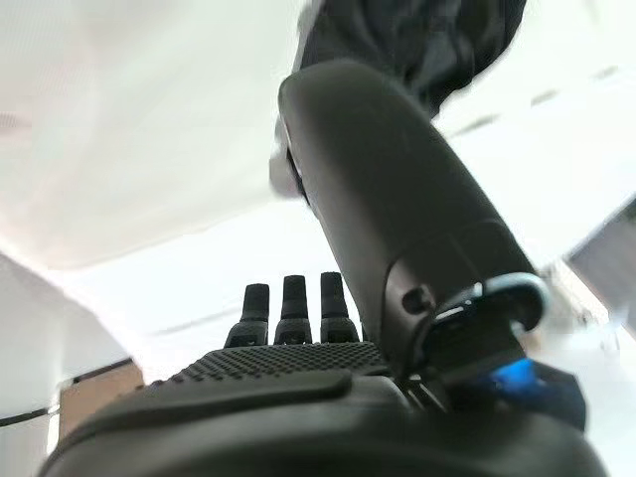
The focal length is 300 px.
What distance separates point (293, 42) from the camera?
1.106ft

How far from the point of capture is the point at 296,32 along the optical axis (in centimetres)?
32.9

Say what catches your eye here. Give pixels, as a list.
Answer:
- garment (416,35)

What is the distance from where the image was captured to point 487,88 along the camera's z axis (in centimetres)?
45.3

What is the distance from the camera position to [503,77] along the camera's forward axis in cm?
44.2

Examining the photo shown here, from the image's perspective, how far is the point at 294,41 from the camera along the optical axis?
337 mm
